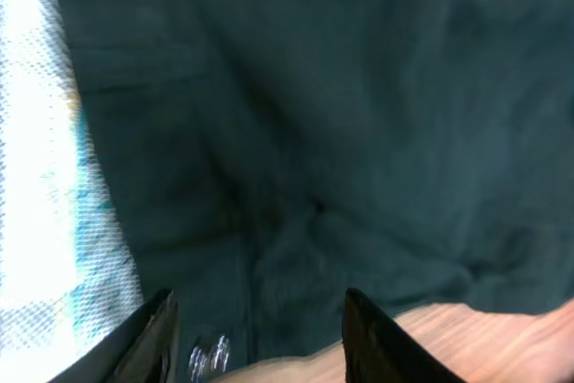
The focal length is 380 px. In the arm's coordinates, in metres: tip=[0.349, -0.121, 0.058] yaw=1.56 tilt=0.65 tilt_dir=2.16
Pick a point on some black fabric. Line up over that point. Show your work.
Black fabric: pixel (348, 106)
Spot straight below the gripper: (166, 236)
Error right in the picture: about 0.099 m
Error up in the picture: about 0.057 m
Picture right, in the arm's axes = (cos(yaw), sin(yaw)) = (cos(1.56), sin(1.56)) = (0.011, 1.000)
Picture up, in the arm's axes = (-sin(yaw), cos(yaw)) = (-1.000, 0.011)
Move = error right * picture right + error up * picture up = 0.099 * (0.011, 1.000) + 0.057 * (-1.000, 0.011) = (-0.056, 0.100) m
Target = tip + move = (0.349, -0.121) + (-0.056, 0.100) = (0.293, -0.021) m
Length of the move = sqrt((-0.056)^2 + 0.100^2) = 0.115 m
Lined up to begin with (within 0.02 m)? 0.115 >= 0.02, so no
